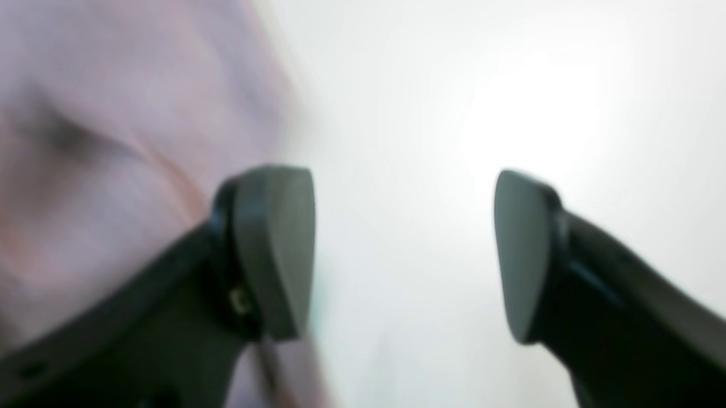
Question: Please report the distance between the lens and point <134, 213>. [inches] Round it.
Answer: 7 in

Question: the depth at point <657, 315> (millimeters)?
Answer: 56 mm

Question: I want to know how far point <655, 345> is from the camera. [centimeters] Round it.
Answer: 6 cm

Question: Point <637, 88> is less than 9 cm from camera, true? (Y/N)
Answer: N

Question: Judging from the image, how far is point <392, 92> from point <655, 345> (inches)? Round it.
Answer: 7 in

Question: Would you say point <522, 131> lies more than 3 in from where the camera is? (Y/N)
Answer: Y

